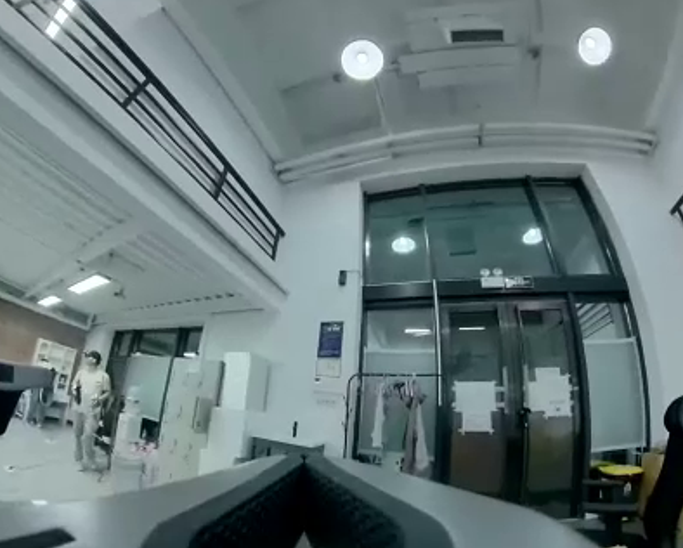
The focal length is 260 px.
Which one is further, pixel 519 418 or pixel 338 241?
pixel 338 241

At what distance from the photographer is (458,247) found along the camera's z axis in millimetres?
3445

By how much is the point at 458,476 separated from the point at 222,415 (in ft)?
8.33

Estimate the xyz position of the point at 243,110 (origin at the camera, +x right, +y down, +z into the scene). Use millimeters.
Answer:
(-1340, -2445, 3505)

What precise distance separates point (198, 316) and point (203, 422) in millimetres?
1856

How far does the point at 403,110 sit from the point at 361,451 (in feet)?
15.85

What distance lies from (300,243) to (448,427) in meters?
2.98

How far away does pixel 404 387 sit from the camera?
2.34 m

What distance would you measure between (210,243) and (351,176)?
2649mm

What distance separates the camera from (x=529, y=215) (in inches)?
134.52

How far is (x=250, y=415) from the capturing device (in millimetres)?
2340

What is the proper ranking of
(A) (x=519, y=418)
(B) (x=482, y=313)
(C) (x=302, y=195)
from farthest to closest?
(C) (x=302, y=195)
(B) (x=482, y=313)
(A) (x=519, y=418)

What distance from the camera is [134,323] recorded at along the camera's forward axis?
4164 millimetres

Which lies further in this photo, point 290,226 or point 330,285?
point 290,226

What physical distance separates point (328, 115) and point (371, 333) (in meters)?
3.64

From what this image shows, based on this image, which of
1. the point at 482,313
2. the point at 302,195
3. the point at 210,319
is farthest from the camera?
the point at 302,195

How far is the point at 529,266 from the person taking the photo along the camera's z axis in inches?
120.63

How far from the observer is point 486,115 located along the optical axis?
379.9 centimetres

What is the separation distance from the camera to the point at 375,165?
4142 mm

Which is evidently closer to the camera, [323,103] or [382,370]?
[382,370]

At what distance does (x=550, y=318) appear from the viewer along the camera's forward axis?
2625mm

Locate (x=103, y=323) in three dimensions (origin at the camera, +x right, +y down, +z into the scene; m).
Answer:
(-5.479, 0.893, 4.572)

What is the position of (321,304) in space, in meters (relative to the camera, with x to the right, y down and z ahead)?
(-0.240, 0.364, 3.180)
